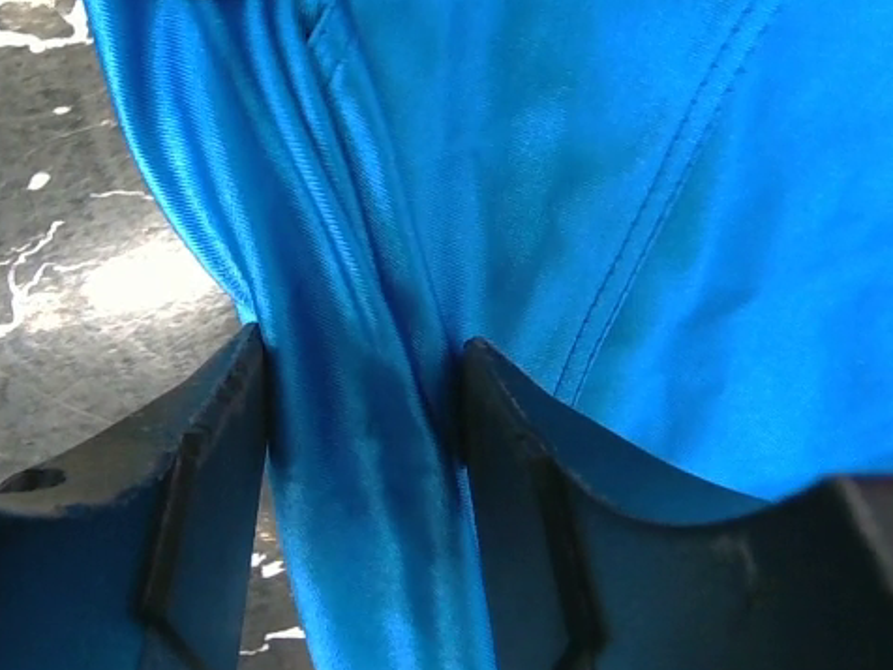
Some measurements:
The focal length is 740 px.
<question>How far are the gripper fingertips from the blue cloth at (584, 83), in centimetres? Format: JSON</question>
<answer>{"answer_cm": 7}</answer>
